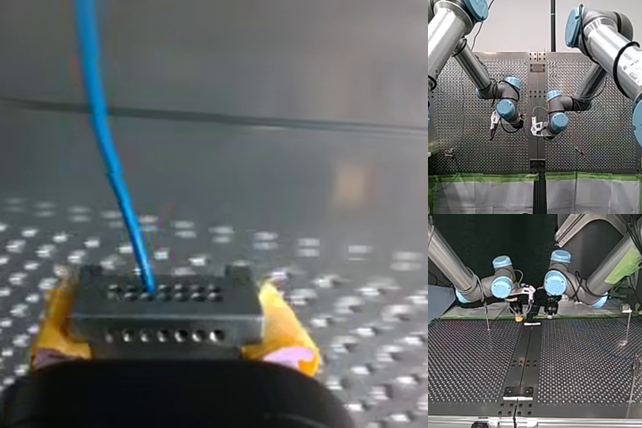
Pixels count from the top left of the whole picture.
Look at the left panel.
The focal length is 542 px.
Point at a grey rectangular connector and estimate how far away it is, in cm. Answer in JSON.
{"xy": [167, 302], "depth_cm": 11.7}
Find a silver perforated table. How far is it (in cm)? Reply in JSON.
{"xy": [403, 271], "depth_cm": 23.6}
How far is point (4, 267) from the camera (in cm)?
31.8
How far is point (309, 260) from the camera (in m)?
0.250
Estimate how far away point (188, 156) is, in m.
0.258
